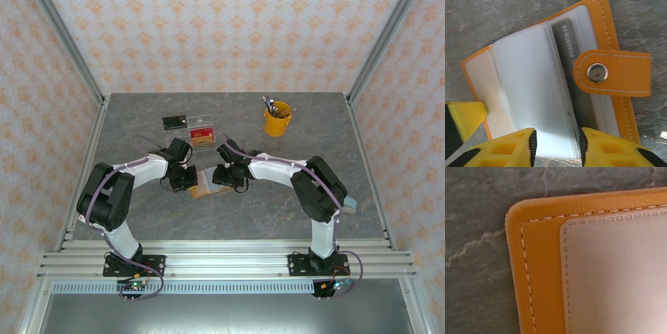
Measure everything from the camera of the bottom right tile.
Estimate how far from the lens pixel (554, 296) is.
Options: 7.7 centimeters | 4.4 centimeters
7.7 centimeters
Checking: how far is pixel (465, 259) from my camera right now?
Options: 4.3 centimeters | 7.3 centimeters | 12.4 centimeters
7.3 centimeters
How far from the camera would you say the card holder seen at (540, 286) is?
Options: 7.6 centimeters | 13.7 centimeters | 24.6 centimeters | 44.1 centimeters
7.6 centimeters
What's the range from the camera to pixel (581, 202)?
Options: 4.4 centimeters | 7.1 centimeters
7.1 centimeters
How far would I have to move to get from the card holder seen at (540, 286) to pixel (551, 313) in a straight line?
0.8 centimeters.
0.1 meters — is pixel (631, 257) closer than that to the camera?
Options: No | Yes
Yes
